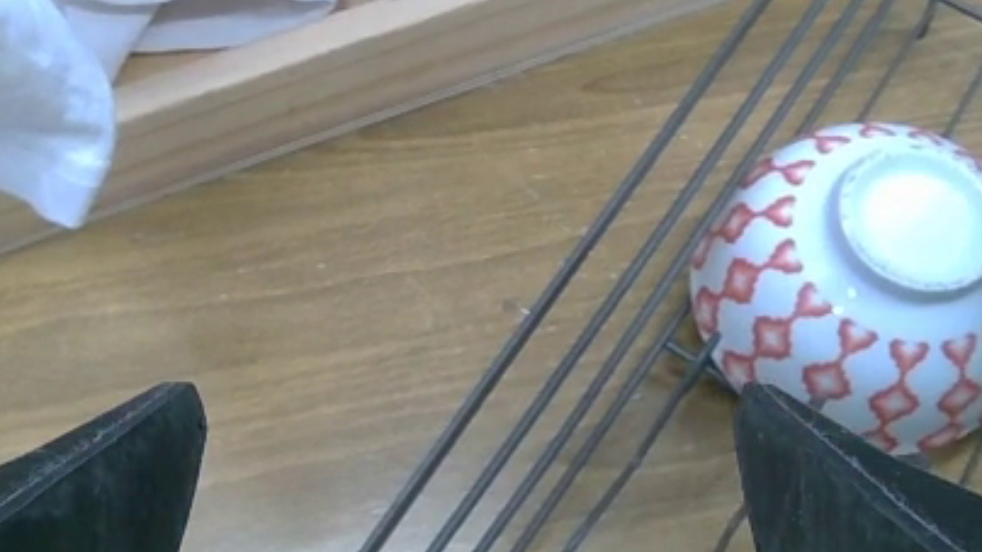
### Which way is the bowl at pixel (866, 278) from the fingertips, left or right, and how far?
112 mm to the right

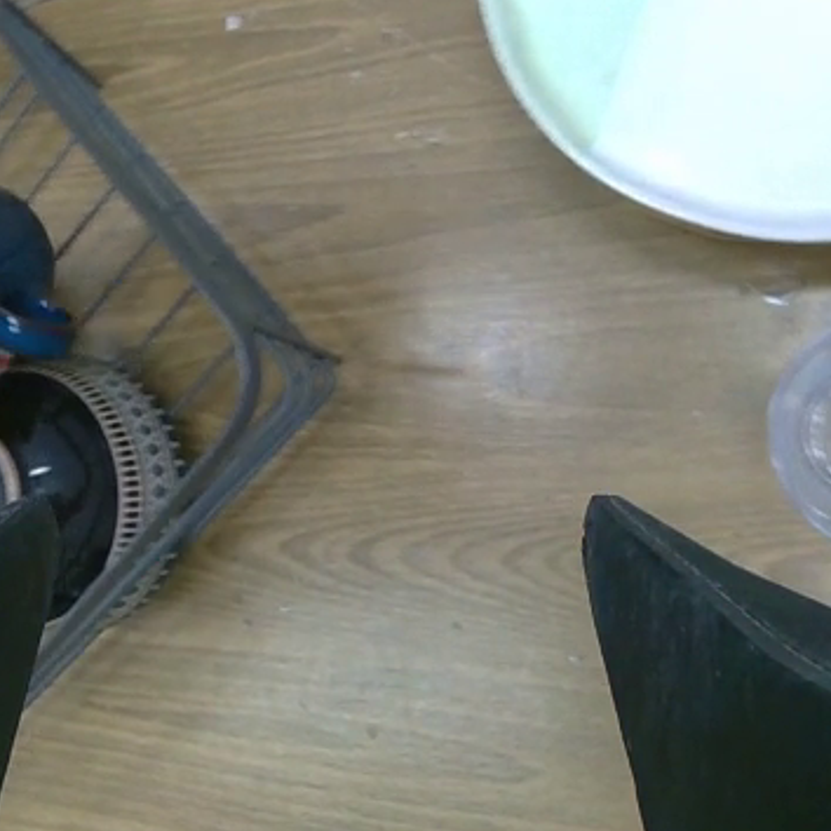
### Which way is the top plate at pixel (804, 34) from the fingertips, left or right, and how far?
133 mm to the right

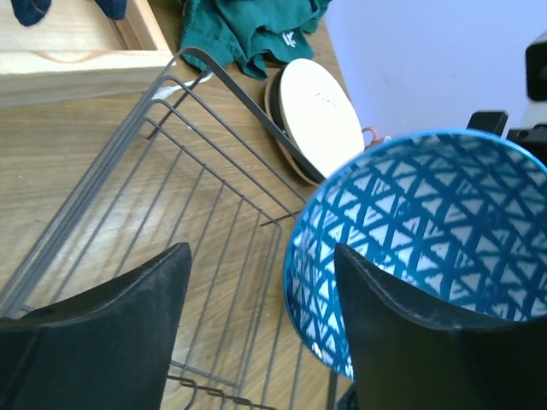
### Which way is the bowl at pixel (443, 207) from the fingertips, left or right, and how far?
89 mm to the right

